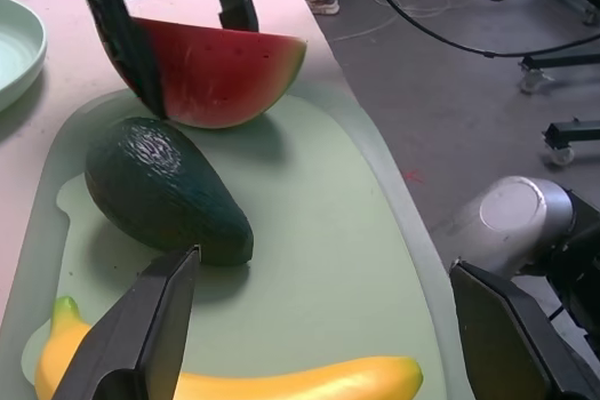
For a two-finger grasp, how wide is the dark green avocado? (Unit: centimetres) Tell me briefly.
I'd say 5.3 cm.
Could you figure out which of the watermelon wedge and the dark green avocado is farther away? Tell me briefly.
The watermelon wedge is farther.
